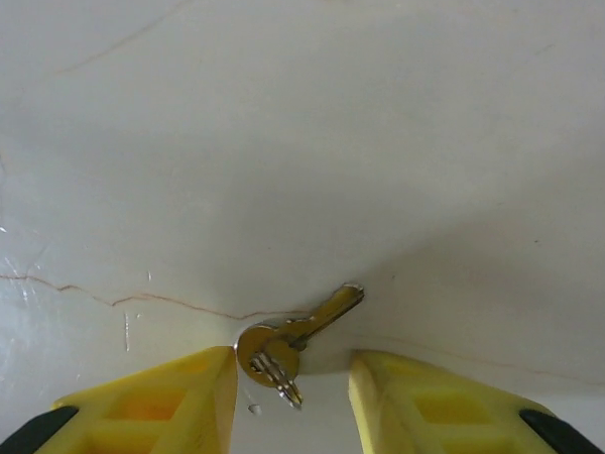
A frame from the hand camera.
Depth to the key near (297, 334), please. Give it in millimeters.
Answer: It's about 89 millimeters away.
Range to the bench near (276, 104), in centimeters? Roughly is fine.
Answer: I'd say 7 centimeters.
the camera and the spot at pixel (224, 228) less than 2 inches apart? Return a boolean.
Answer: False
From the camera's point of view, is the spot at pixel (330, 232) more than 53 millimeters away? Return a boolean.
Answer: True
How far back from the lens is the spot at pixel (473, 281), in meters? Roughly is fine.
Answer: About 0.08 meters from the camera.
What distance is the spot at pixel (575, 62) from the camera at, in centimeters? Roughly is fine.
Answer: Approximately 6 centimeters.
